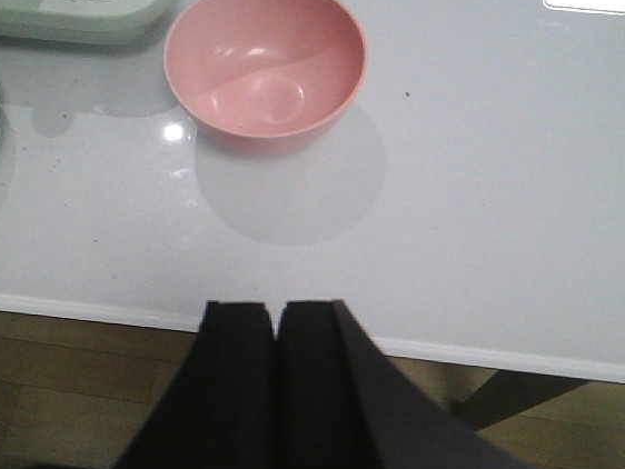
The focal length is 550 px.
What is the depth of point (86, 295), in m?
0.349
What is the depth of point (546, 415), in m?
1.019
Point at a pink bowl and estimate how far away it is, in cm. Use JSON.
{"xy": [265, 55], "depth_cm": 40.5}
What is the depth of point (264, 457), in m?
0.069
